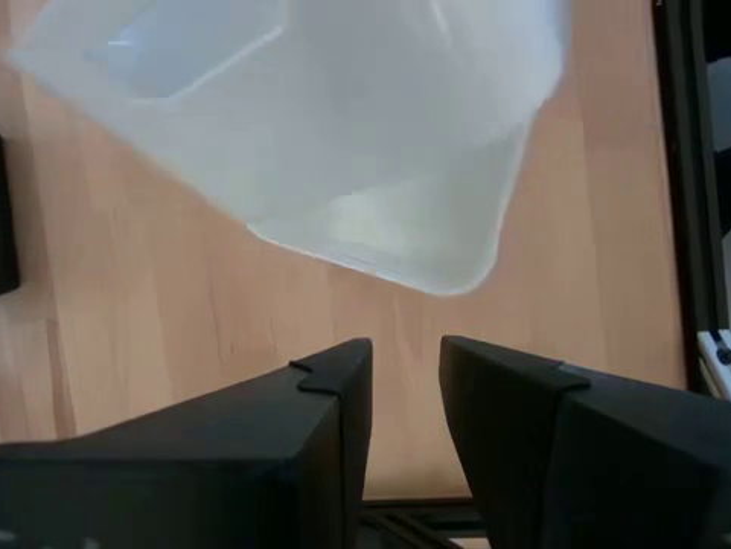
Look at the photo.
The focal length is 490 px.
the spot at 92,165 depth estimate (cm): 38
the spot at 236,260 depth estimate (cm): 37
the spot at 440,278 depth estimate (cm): 36
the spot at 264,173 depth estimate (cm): 37
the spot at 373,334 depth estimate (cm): 36
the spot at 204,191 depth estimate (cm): 37
